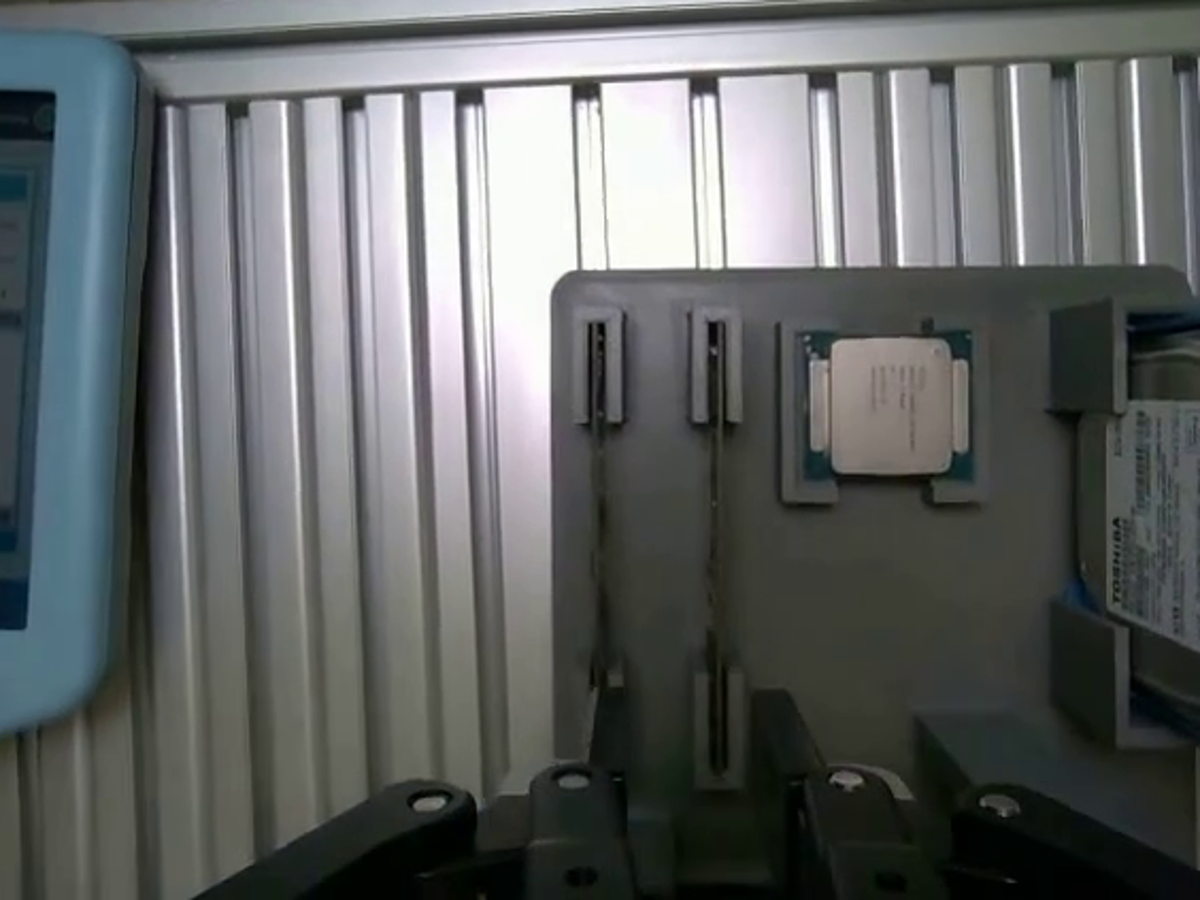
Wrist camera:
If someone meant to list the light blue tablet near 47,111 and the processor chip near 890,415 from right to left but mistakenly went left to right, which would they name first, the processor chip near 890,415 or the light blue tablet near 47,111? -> the light blue tablet
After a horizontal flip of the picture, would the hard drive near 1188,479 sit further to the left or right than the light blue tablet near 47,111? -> left
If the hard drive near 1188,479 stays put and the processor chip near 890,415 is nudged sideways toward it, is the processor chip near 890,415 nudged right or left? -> right
